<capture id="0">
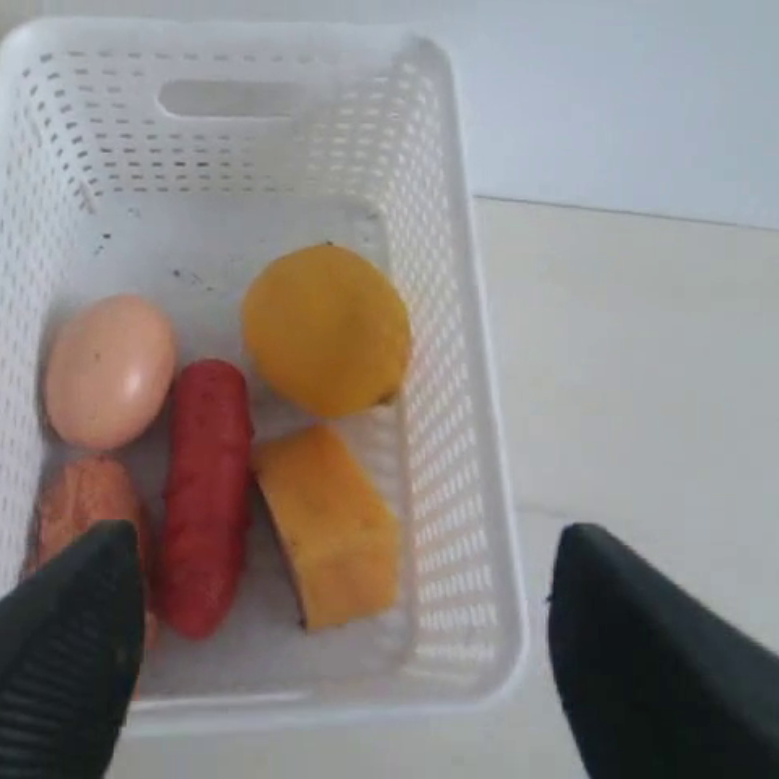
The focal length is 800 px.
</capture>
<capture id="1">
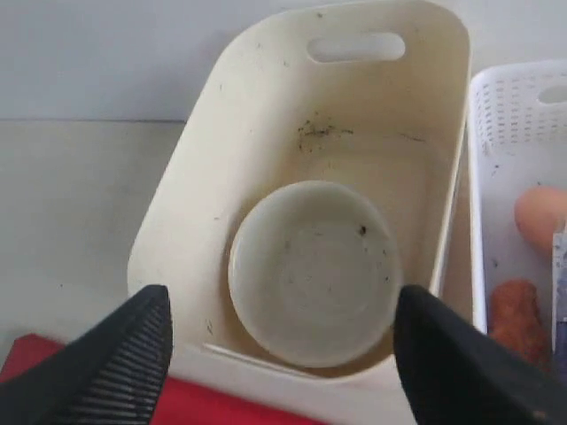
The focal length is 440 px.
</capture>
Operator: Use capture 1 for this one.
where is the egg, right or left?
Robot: right
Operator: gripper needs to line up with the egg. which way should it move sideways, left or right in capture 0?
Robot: left
